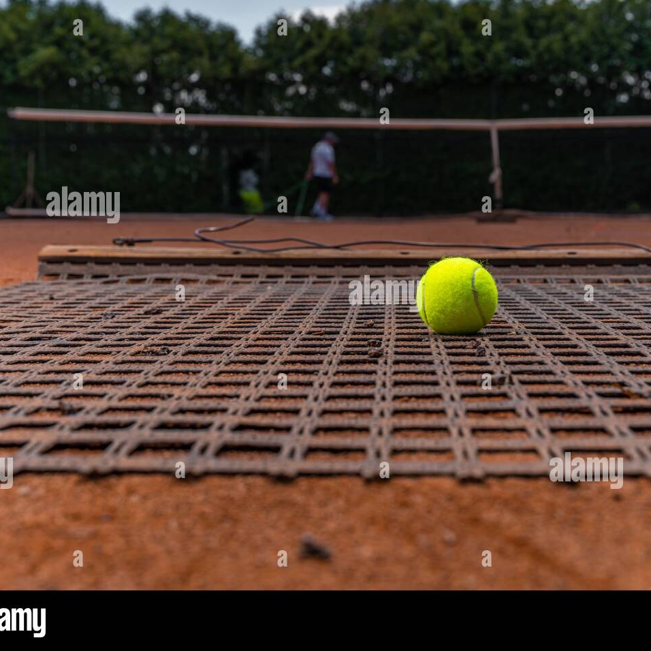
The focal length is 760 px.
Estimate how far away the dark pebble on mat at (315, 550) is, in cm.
109.6
